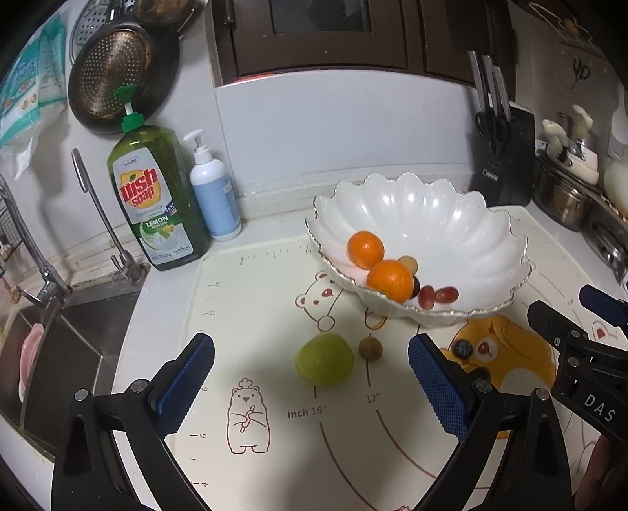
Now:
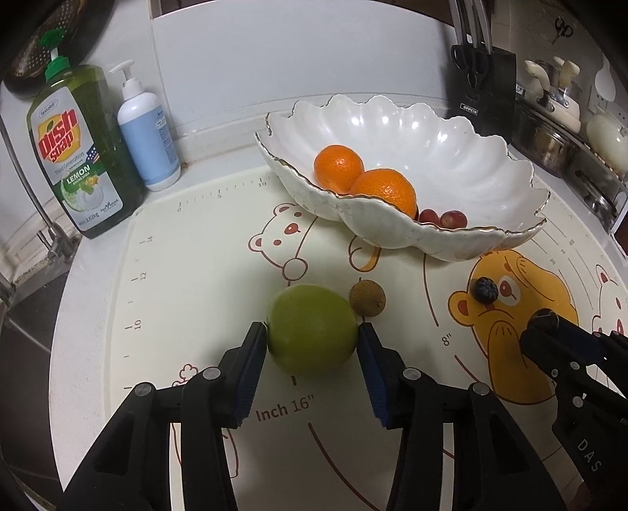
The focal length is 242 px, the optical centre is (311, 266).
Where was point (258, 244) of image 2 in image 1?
[302, 302]
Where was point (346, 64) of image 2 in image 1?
[382, 139]
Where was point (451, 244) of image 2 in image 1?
[426, 319]
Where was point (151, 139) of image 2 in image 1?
[219, 201]
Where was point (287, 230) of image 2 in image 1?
[324, 294]
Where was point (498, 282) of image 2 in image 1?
[477, 342]
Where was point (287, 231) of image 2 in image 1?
[323, 294]
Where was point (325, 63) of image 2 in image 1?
[364, 138]
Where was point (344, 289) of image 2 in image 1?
[356, 341]
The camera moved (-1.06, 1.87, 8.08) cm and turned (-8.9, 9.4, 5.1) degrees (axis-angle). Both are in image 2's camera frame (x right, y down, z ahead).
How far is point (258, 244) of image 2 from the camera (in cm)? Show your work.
Same point in image 1: (302, 302)
Lens distortion: small
With the camera's turn undone = (302, 302) rotated by (8.9, -9.4, -5.1) degrees = (264, 267)
Disparity in y = 267 - 244 = 23 px
Pixels from centre = 267 - 266 = 1 px
Depth = (focal length · move down - pixels from centre · move ahead) / disparity = (242 · 1.87 - 1 · 8.08) / 23 = (452.54 - 8.08) / 23 = 444.46 / 23 = 19.3 cm
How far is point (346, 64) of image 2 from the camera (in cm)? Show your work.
Same point in image 1: (382, 139)
Lens distortion: too large to triangulate
Estimated depth ≈ 28.2 cm
